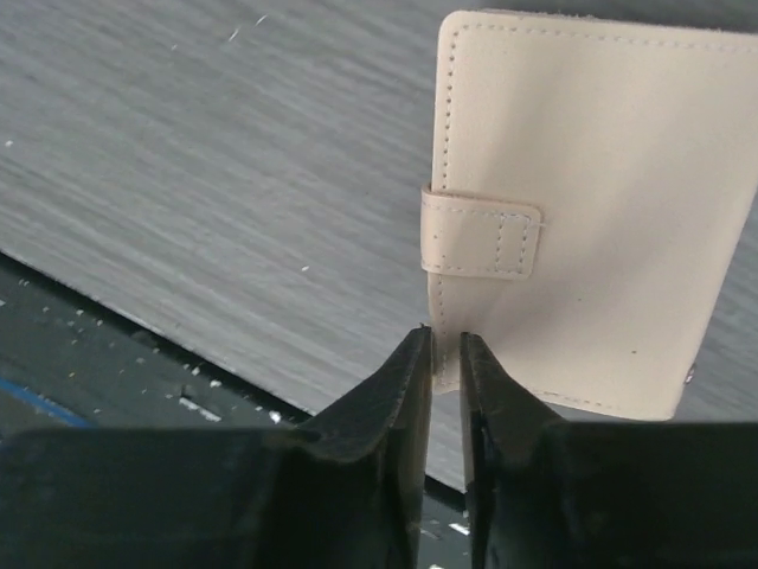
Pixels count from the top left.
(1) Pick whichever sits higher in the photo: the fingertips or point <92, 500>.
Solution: the fingertips
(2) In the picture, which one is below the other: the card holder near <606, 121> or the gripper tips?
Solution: the gripper tips
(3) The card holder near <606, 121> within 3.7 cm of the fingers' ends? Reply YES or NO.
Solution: NO
